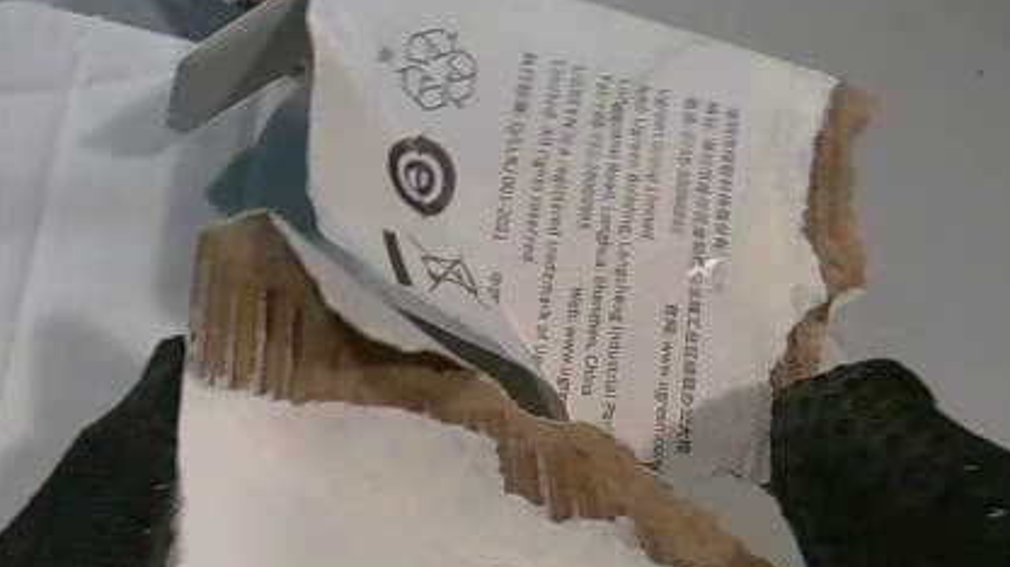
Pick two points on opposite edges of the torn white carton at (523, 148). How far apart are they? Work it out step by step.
Physical size ≈ 7.1 cm
Opposite edges: (267, 5), (825, 317)
Apparent size = √((825 - 267)² + (317 - 5)²) = 639 px
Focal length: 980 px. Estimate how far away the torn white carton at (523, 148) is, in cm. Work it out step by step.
Distance = focal length · physical size / apparent size = 980 · 7.1 / 639 = 10.9 cm
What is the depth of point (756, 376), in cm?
10.3
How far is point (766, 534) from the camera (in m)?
0.09
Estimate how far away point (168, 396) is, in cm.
8.3
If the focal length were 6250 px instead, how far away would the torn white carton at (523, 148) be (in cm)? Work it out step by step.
Distance = focal length · physical size / apparent size = 6250 · 7.1 / 639 = 69.4 cm
